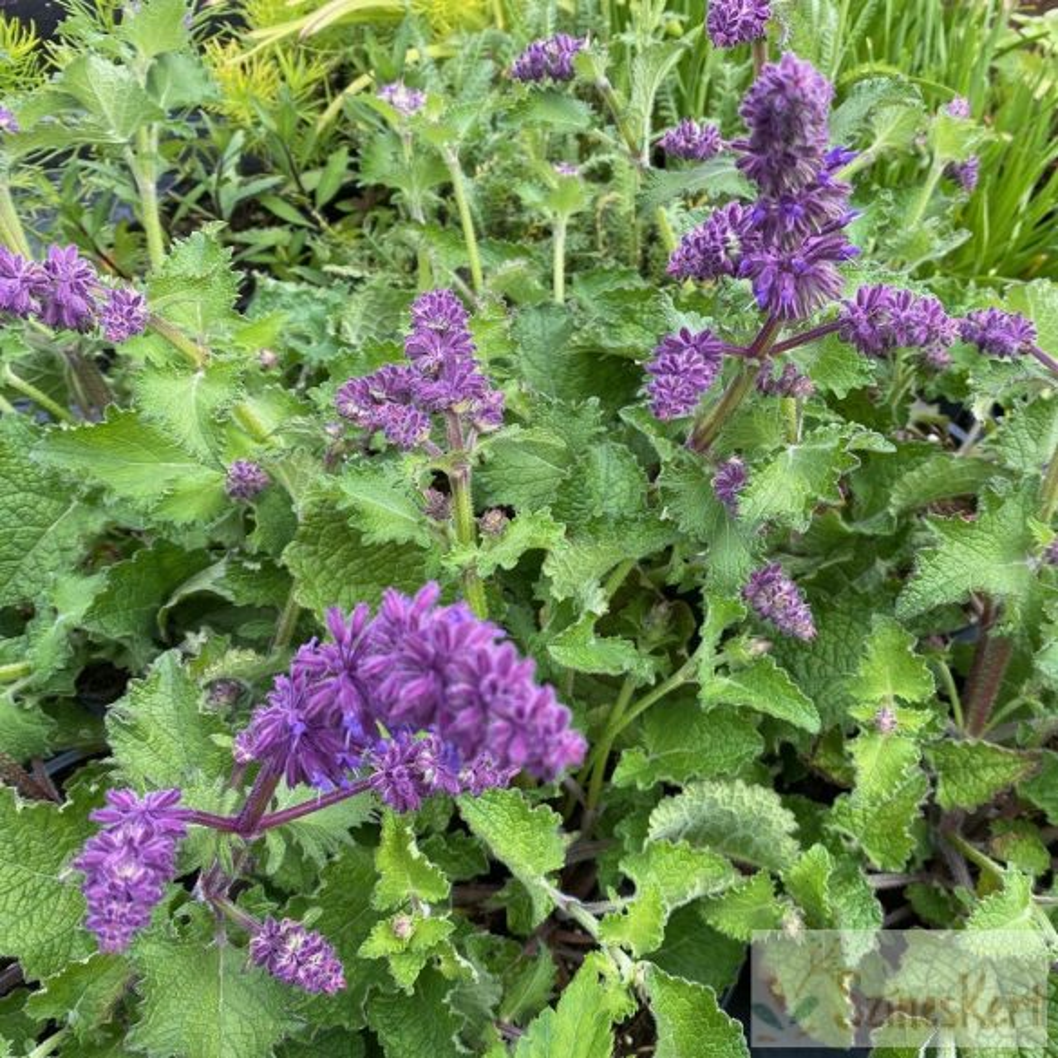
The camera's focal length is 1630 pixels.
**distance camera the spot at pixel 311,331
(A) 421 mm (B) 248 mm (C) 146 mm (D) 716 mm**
D

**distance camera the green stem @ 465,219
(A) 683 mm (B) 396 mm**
A

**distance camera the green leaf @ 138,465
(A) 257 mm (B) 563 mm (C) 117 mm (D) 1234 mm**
B

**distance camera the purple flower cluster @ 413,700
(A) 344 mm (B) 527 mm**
A

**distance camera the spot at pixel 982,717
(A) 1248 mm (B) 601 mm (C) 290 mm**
B

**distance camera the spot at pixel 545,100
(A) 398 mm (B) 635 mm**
B

